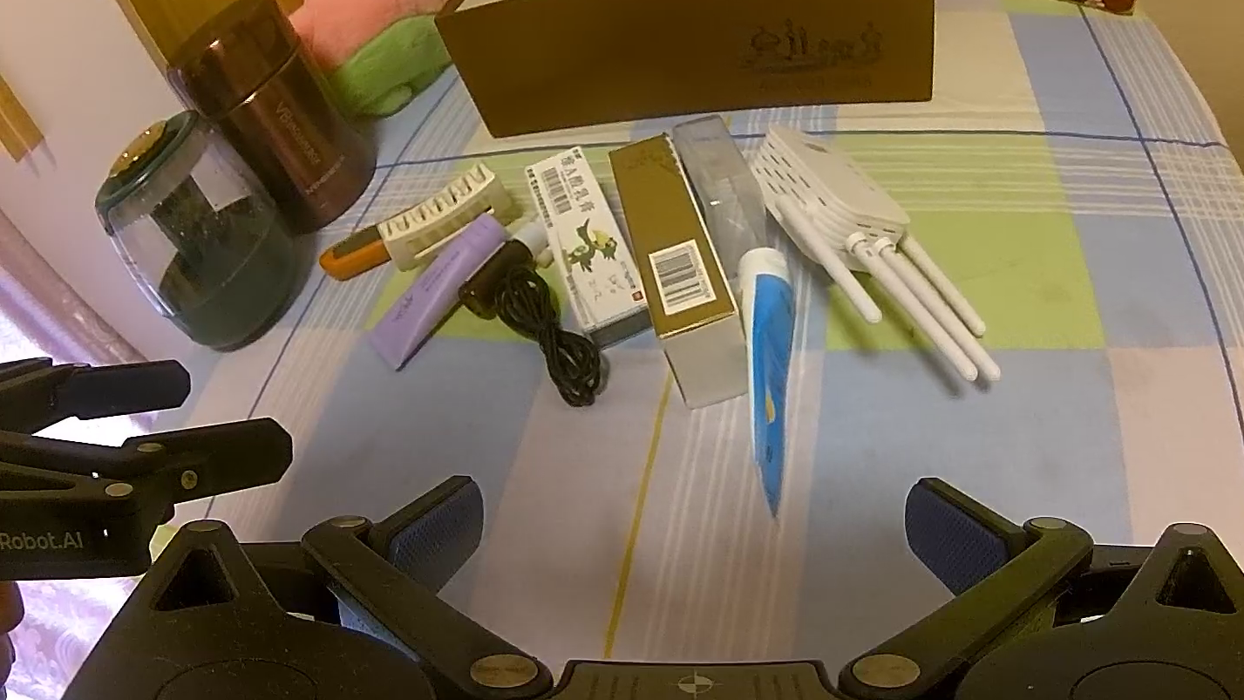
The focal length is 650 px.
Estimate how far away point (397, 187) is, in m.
0.493
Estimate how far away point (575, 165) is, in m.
0.382
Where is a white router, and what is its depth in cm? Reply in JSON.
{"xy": [836, 213], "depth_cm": 30.3}
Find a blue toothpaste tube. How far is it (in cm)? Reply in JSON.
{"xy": [771, 361], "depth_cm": 29.3}
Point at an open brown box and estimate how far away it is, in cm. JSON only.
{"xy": [696, 64], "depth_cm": 42.3}
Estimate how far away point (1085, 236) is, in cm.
32.9
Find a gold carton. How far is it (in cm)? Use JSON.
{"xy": [675, 256], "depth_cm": 29.8}
